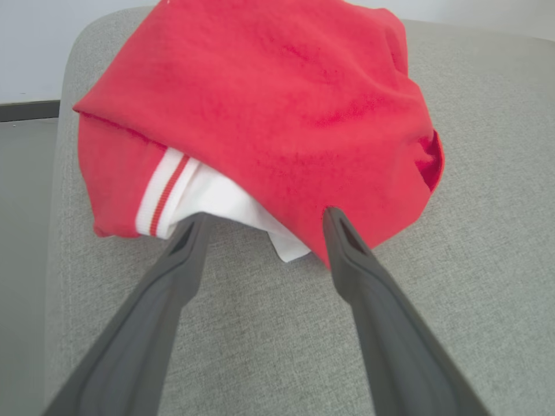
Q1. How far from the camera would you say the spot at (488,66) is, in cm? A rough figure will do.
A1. That's 36 cm.

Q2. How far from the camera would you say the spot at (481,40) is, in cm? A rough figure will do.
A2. That's 40 cm.

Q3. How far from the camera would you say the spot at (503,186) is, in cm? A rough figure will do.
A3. That's 25 cm.

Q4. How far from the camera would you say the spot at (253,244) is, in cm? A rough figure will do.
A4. That's 16 cm.

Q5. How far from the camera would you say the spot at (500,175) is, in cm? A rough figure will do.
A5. That's 25 cm.

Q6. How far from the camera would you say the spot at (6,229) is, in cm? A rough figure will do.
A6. That's 47 cm.

